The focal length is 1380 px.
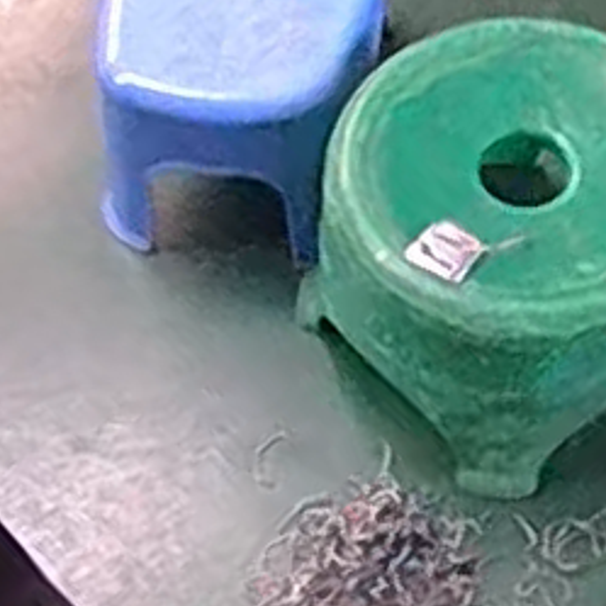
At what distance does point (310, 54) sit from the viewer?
0.828m

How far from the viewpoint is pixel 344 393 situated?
2.778 feet

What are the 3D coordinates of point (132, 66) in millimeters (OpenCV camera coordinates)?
(-102, -141, 837)

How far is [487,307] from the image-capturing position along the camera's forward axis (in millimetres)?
709

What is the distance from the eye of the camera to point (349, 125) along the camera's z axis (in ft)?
2.544

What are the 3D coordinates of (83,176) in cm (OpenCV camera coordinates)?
(-14.9, -8.6, 94.7)

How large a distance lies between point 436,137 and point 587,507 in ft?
0.776

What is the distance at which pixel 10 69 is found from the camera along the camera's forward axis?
40.15 inches

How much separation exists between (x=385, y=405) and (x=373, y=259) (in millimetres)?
144

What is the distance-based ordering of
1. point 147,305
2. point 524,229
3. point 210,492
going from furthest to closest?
point 147,305 > point 210,492 > point 524,229

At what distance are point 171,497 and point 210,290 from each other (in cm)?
15.2

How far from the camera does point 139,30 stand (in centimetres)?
85.4

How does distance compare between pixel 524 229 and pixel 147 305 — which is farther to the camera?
pixel 147 305

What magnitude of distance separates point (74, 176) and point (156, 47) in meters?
0.143

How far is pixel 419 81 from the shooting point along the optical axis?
2.597 ft

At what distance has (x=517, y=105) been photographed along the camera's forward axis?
77.8 cm

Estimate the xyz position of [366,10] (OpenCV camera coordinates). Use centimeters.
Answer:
(3.9, -17.8, 85.7)

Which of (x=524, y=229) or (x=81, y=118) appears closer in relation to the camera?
(x=524, y=229)

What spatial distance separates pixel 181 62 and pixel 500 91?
0.628 ft

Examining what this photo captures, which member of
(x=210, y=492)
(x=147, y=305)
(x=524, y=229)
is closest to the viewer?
(x=524, y=229)

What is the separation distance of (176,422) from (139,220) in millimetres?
148

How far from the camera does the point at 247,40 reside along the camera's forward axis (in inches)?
32.98
